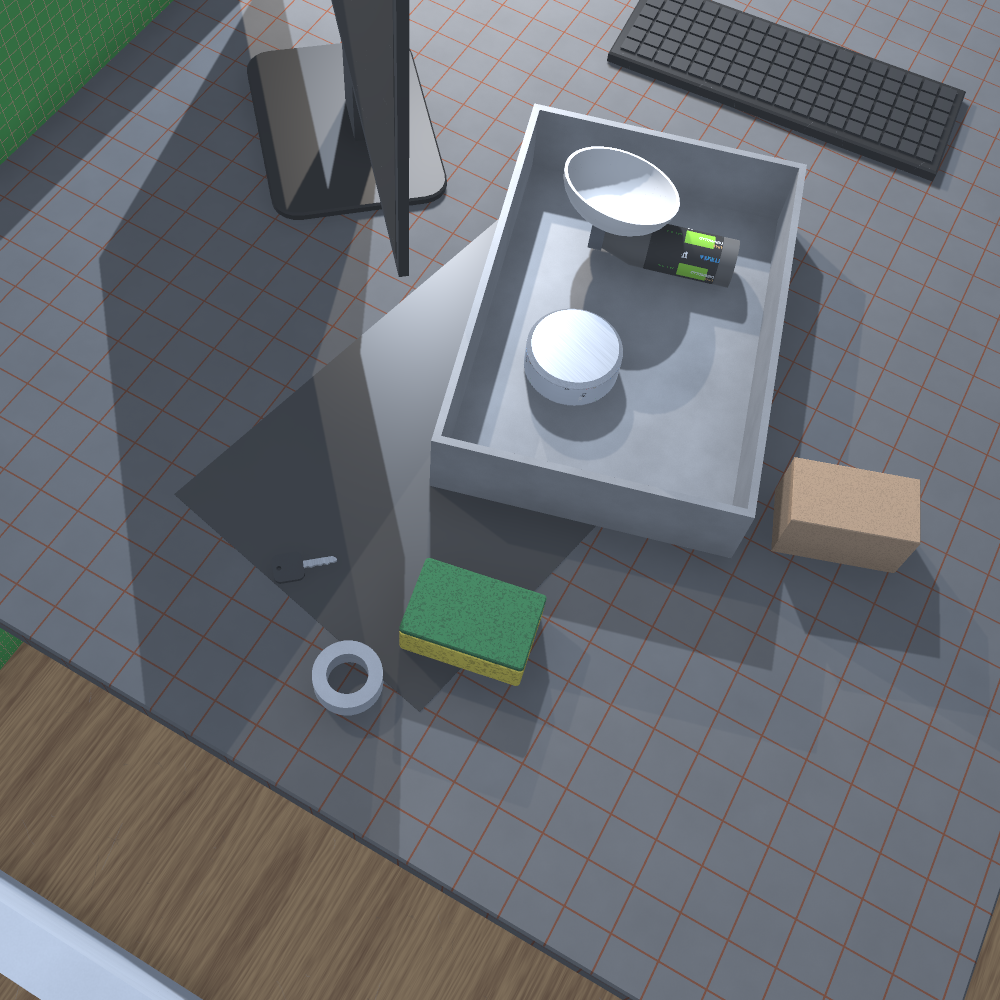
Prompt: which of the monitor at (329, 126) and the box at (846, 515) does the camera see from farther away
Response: The monitor.

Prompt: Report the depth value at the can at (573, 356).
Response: 102.1 cm from the camera.

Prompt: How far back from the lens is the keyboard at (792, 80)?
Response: Looks like 122.8 cm.

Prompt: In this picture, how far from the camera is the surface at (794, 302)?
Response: 111.5 cm.

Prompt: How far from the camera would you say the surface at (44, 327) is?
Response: 104.3 cm.

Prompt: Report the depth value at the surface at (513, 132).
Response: 119.0 cm or so.

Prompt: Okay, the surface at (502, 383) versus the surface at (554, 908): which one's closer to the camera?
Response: Pretty sure it's the surface at (554, 908).

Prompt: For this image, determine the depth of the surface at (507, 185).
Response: 115.7 cm.

